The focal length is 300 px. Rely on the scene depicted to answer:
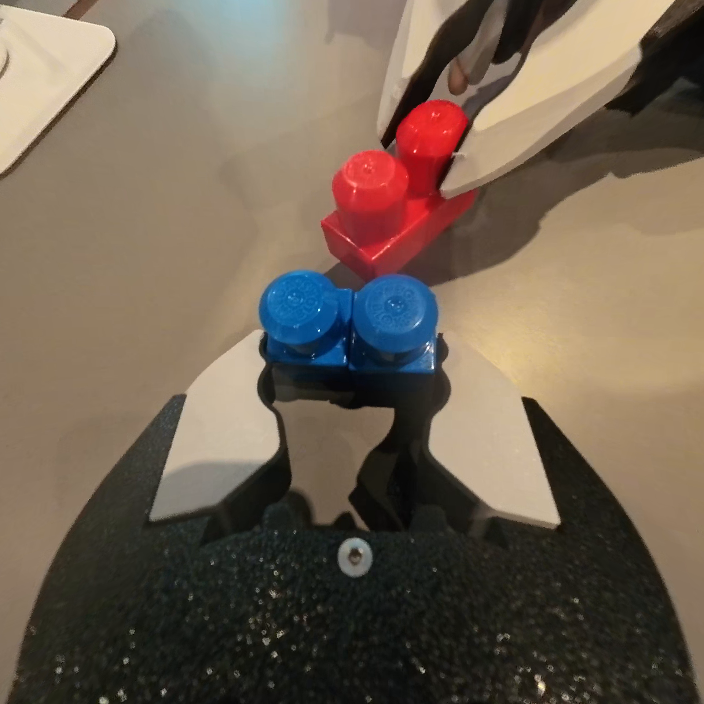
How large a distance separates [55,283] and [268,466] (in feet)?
0.66

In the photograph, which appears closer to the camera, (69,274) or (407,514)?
(407,514)

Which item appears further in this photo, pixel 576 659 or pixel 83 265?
pixel 83 265

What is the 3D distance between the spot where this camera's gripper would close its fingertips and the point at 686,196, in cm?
18.9

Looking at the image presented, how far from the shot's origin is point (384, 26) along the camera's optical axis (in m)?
0.21

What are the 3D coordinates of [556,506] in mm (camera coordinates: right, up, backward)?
(42, -32, -61)

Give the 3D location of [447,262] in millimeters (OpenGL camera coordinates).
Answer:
(51, 48, -157)

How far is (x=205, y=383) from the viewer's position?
0.305 feet

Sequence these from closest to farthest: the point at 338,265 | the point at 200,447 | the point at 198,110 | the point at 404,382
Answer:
the point at 200,447 < the point at 404,382 < the point at 338,265 < the point at 198,110

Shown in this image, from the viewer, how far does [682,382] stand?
13.0cm

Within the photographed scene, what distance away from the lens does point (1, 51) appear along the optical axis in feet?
0.77

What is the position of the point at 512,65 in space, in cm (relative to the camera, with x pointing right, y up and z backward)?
(10.5, 18.8, -19.3)

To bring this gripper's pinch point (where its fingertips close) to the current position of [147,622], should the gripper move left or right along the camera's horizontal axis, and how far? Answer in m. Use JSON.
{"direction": "left", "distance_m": 0.030}

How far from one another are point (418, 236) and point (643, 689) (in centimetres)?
12.5

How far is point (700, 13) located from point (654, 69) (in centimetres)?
1.4

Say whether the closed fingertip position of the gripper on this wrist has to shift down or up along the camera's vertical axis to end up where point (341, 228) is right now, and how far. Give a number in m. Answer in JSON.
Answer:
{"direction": "up", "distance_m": 0.040}

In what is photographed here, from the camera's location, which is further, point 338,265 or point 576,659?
point 338,265

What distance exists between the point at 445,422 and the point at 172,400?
0.258ft

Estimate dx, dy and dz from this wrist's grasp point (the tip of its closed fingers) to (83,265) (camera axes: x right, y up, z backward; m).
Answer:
(-0.162, 0.043, -0.033)

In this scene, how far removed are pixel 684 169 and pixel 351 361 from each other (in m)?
0.21

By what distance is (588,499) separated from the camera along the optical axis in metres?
0.06

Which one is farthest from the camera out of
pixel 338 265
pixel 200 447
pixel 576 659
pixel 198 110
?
pixel 198 110

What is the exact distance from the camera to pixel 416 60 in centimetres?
9.9

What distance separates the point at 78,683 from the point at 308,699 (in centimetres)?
3.0

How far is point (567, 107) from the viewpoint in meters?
0.09

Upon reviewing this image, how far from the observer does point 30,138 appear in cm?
20.9

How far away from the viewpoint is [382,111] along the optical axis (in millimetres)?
111
